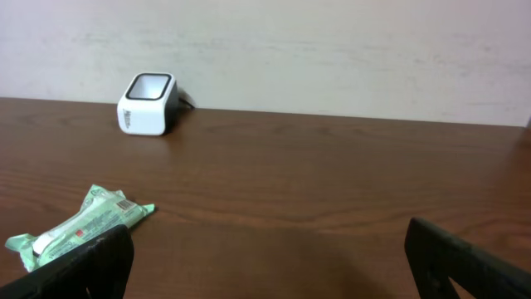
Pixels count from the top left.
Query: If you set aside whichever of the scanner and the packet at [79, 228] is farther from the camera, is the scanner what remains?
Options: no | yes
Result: no
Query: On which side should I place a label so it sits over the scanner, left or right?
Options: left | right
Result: left
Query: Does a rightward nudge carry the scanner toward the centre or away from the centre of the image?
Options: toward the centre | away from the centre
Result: toward the centre
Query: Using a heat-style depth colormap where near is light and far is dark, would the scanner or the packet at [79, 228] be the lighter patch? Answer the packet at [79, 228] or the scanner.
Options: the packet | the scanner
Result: the packet
